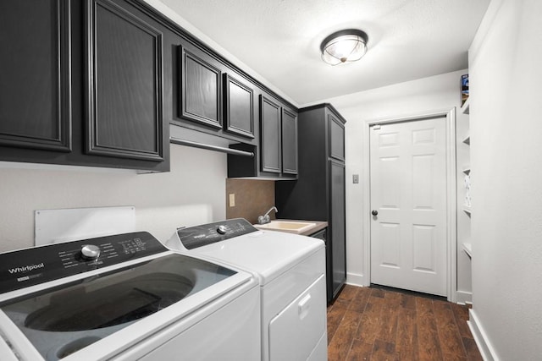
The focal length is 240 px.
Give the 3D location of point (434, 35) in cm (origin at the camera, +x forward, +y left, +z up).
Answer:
(197, -132, 117)

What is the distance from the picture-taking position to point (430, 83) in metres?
2.70

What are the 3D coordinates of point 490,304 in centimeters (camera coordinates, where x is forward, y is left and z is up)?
(163, -147, -83)

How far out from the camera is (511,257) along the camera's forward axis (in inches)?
51.6

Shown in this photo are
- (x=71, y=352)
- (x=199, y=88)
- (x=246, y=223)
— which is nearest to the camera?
(x=71, y=352)

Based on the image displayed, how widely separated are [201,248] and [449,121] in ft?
9.20

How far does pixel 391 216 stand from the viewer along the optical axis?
295cm

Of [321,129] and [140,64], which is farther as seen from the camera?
[321,129]

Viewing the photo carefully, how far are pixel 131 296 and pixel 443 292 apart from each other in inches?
123

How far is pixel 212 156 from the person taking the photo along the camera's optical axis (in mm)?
1983

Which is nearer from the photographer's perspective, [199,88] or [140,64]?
[140,64]

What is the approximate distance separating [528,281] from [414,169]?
1.85 m

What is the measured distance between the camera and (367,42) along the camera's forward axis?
2045mm

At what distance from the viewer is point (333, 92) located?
123 inches

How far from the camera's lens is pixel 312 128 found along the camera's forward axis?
103 inches

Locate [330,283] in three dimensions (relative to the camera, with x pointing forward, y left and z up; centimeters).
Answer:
(253, -62, -107)

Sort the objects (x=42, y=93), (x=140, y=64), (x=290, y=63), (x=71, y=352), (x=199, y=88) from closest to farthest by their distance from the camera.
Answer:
(x=71, y=352) → (x=42, y=93) → (x=140, y=64) → (x=199, y=88) → (x=290, y=63)

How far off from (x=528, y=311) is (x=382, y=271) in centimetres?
193

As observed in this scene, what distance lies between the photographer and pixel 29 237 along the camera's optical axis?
1058 millimetres

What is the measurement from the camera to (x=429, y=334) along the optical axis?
202 centimetres

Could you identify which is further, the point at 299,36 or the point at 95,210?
the point at 299,36

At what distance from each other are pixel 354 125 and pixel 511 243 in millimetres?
2112

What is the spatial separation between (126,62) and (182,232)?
906 millimetres
